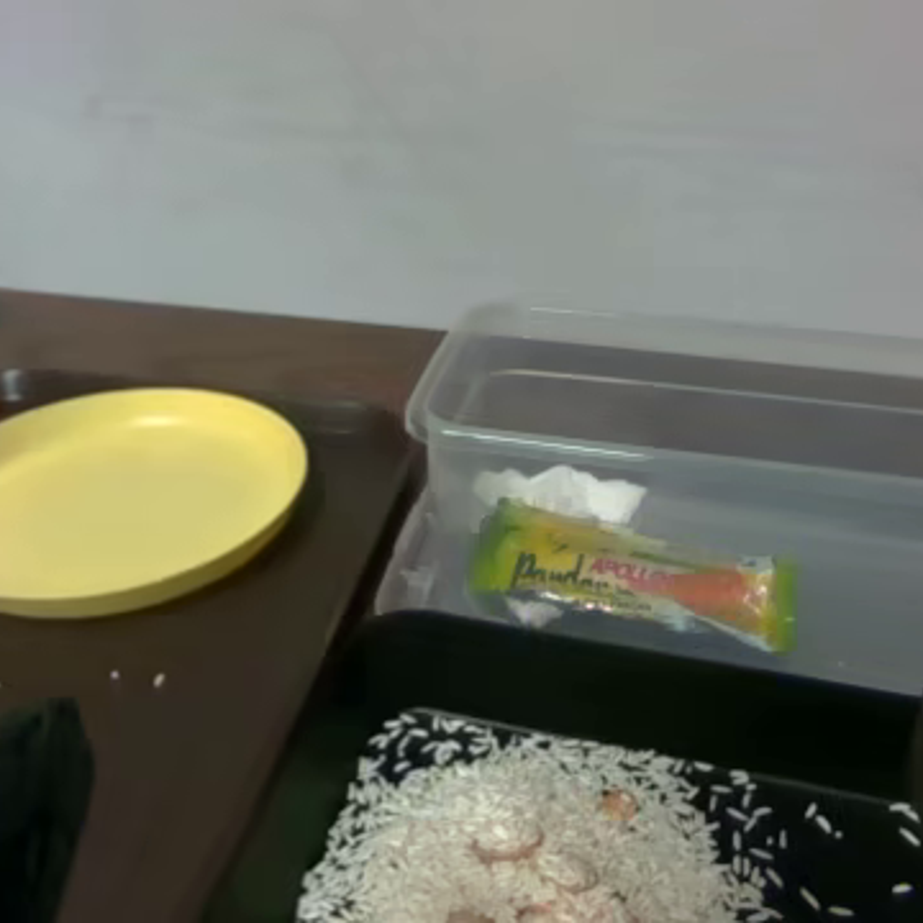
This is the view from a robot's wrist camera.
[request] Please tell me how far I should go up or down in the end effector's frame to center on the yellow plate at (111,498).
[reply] down 12.1 centimetres
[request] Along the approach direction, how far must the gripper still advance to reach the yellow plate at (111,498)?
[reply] 29.9 centimetres
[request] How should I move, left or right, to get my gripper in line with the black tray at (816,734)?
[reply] right
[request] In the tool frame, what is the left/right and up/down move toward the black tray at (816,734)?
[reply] right 11.0 centimetres, down 12.7 centimetres
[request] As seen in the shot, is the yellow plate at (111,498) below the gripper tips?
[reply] no
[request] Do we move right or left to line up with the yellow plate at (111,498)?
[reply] left
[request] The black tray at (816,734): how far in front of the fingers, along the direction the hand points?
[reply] 14.2 centimetres
